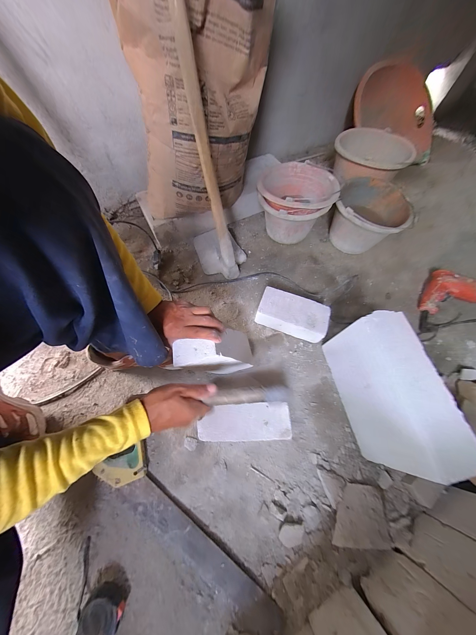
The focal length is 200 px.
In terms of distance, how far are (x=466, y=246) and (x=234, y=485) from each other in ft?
3.919

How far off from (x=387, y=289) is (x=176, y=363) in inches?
29.05

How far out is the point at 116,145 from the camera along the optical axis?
69.9 cm

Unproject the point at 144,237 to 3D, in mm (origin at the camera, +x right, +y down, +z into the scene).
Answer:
(-377, -322, 808)

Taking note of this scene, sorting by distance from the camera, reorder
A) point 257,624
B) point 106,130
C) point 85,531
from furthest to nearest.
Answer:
point 106,130
point 85,531
point 257,624

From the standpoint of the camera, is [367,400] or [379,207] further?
[379,207]

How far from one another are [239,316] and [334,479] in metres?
0.467

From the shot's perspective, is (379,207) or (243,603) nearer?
(243,603)

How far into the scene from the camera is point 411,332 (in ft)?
1.389

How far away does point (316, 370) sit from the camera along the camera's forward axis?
0.576 metres

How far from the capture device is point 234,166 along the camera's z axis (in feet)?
1.836

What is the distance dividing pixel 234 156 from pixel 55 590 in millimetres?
1024

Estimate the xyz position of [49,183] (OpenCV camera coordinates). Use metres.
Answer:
(-0.156, -0.110, 0.166)

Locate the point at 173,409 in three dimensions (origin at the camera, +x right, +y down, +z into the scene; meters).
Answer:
(-0.106, 0.151, 0.330)

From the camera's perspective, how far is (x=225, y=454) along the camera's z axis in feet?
1.590

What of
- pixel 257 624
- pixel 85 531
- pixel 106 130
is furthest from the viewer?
pixel 106 130

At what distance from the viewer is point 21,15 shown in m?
0.461

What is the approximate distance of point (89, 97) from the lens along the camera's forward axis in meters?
0.594

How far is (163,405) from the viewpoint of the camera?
1.063 feet

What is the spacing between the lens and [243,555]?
413mm

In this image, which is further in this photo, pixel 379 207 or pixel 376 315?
pixel 379 207

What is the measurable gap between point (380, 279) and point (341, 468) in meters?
0.608

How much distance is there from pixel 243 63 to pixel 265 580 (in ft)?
3.481
